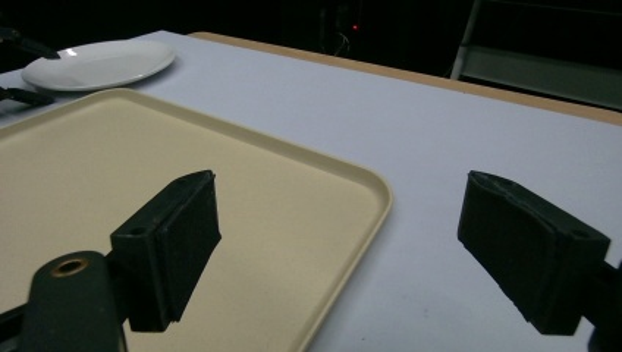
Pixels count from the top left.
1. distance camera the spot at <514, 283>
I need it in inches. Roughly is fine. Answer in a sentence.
Measured from the camera, the spot at <514, 283> is 3 in away.
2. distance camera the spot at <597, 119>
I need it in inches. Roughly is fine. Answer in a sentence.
Measured from the camera, the spot at <597, 119> is 17 in away.
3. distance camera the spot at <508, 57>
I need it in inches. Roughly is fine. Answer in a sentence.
Measured from the camera, the spot at <508, 57> is 64 in away.
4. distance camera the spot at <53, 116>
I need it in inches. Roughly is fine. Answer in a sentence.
Measured from the camera, the spot at <53, 116> is 15 in away.
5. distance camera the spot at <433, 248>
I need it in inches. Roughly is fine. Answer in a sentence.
Measured from the camera, the spot at <433, 248> is 10 in away.
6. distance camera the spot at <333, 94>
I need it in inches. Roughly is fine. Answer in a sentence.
Measured from the camera, the spot at <333, 94> is 18 in away.
